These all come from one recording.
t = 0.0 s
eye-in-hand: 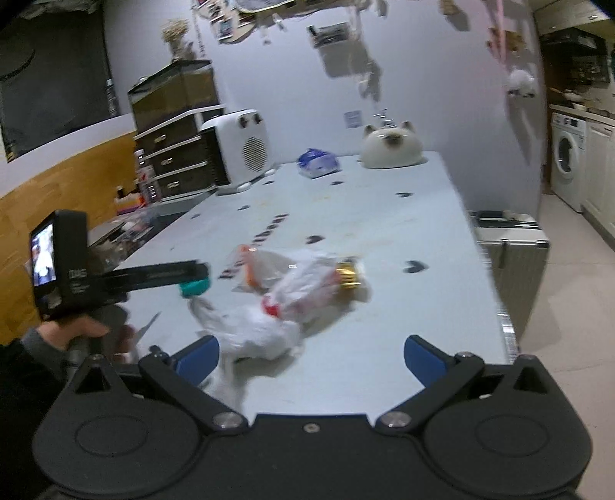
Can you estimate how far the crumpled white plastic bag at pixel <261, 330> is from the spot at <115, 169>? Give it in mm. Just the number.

1247

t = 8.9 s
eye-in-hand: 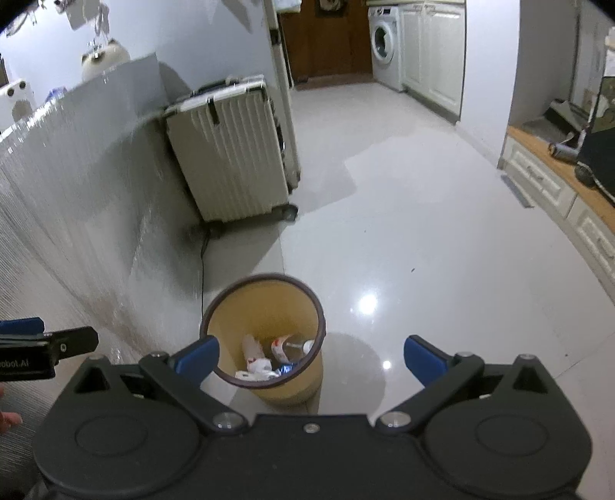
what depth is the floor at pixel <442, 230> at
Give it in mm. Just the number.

972

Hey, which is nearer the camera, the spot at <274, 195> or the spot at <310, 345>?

spot at <310, 345>

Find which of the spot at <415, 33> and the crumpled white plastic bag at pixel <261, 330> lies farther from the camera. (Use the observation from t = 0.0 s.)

spot at <415, 33>

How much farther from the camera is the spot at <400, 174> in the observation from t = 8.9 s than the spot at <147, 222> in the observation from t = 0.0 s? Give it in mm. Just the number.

388

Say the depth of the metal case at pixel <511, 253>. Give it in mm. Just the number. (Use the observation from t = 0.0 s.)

693

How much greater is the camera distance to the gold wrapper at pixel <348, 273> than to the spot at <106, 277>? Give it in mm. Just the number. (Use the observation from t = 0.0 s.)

118

